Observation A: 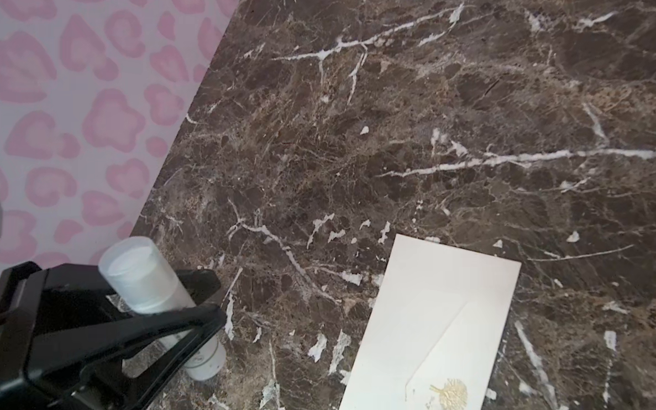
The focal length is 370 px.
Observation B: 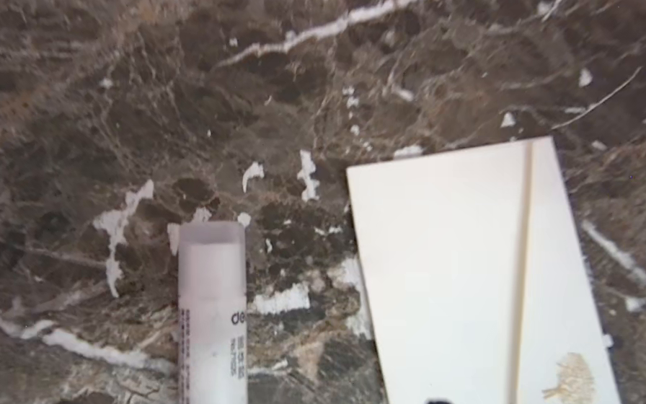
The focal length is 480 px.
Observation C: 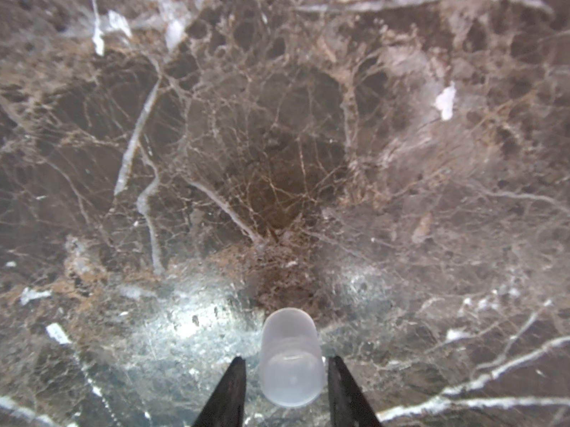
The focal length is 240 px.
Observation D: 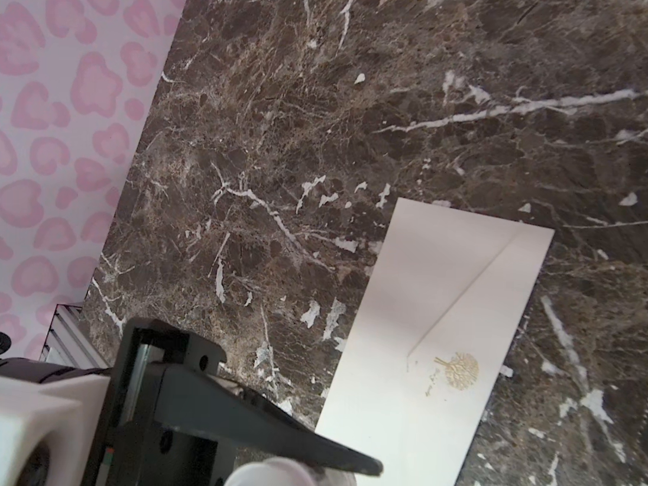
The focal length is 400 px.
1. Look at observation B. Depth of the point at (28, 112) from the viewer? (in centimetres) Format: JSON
{"answer_cm": 17.5}
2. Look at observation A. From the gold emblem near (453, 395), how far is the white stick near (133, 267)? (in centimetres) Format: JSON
{"answer_cm": 21.4}
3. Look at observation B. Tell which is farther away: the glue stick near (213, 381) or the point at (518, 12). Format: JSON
{"answer": "point at (518, 12)"}
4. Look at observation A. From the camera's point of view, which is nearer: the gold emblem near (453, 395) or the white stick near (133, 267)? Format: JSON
{"answer": "white stick"}
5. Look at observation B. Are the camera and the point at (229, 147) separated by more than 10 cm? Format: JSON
{"answer": true}
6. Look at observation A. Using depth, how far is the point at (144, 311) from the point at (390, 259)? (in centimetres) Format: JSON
{"answer_cm": 19.0}
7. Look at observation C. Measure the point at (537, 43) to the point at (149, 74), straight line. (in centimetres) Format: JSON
{"answer_cm": 14.4}
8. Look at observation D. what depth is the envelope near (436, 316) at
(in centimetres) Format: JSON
{"answer_cm": 30.7}
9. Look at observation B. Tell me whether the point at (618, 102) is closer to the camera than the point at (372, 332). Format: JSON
{"answer": false}
